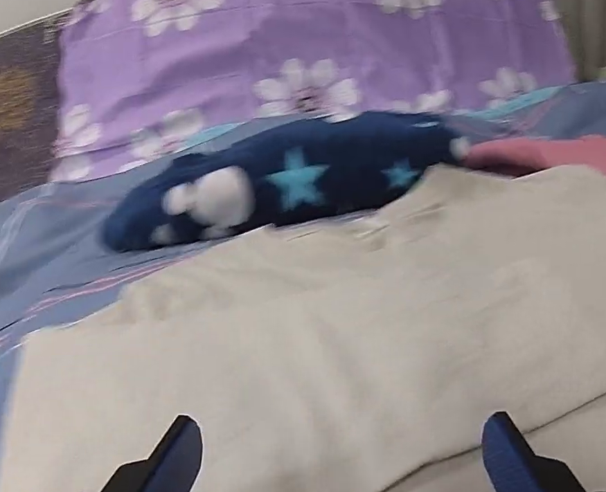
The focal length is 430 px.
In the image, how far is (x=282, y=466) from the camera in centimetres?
16.2

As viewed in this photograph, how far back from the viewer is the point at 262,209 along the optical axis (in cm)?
40.5

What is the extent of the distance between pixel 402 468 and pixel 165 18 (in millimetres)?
1095

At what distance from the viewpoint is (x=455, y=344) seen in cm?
20.8

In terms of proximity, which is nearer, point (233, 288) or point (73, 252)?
point (233, 288)

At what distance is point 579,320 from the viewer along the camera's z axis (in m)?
0.21

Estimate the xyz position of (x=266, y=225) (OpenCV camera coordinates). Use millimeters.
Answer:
(-35, -20, 409)

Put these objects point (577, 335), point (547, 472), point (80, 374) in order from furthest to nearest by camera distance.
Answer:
point (80, 374) → point (577, 335) → point (547, 472)

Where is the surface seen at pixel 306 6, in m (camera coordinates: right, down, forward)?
(-0.006, -0.613, 0.961)

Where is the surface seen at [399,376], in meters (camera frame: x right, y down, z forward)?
(0.047, 0.063, 0.196)

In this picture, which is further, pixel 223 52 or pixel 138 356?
pixel 223 52

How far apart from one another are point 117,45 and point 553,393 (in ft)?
3.64

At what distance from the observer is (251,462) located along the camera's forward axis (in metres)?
0.17

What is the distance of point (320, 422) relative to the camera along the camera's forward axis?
7.07 inches

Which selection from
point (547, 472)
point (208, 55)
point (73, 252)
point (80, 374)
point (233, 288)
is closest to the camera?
point (547, 472)

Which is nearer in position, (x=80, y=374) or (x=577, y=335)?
(x=577, y=335)

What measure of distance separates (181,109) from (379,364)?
2.823 feet

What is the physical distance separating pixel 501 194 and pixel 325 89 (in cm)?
70.6

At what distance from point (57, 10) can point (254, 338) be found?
3.923ft

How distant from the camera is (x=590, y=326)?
0.665ft

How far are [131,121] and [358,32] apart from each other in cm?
58.5

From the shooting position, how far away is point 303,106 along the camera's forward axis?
0.95 meters

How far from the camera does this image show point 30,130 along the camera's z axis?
86.4 cm
